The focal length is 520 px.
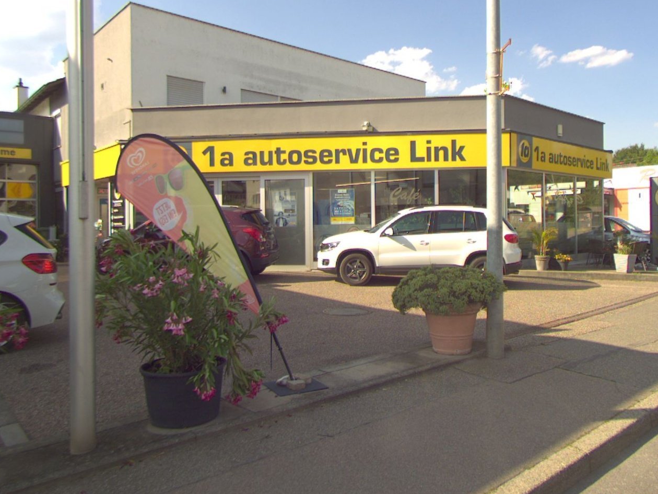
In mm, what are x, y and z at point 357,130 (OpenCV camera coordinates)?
(721, -2807, 12829)

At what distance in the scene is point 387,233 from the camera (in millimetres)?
10663

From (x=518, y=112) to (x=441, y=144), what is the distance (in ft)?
7.20

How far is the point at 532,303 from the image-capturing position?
862 cm

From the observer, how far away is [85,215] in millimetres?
2835

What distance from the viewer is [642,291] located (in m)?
10.2

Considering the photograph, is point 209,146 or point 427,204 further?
point 209,146

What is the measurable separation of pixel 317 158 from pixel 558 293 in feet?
20.4

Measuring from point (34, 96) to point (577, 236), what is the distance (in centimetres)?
1972

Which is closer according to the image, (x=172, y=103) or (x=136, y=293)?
(x=136, y=293)

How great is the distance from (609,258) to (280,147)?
10.4 m

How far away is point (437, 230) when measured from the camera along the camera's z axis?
1051 cm

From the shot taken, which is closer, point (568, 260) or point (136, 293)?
point (136, 293)

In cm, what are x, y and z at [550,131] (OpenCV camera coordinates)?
(598, -300, 1388)

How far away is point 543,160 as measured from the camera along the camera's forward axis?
13.3 m

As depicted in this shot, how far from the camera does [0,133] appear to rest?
726 inches

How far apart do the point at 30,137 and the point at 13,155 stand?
0.88 m

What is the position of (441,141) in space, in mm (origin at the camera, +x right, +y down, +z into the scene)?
(2719, -2457, 12425)

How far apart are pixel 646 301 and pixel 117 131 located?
1316 centimetres

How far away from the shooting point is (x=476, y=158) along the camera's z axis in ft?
40.6

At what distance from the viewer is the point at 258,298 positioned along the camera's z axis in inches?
357

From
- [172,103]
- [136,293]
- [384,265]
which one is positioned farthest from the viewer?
[172,103]

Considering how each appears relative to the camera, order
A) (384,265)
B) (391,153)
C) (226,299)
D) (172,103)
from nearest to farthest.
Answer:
(226,299) → (384,265) → (391,153) → (172,103)
